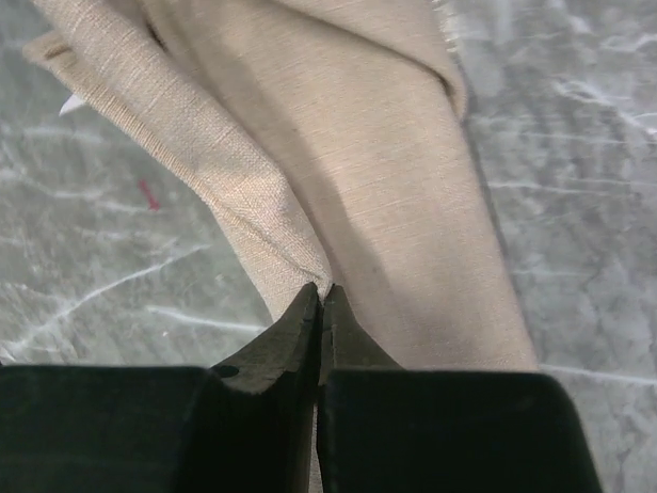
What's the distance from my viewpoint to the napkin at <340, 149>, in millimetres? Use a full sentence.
The range from the camera to the napkin at <340, 149> is 159mm.
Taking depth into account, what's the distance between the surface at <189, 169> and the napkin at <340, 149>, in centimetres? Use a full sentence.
The straight-line distance between the surface at <189, 169> and the napkin at <340, 149> is 5.6cm.
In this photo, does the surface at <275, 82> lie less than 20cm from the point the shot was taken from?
yes
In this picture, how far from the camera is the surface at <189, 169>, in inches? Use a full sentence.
In camera coordinates, the surface at <189, 169> has a depth of 5.9in.
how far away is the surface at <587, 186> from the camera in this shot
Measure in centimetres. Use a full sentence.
In this image, the depth of the surface at <587, 186> is roughly 15.3cm.
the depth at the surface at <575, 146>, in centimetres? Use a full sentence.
The depth of the surface at <575, 146> is 15.1cm.
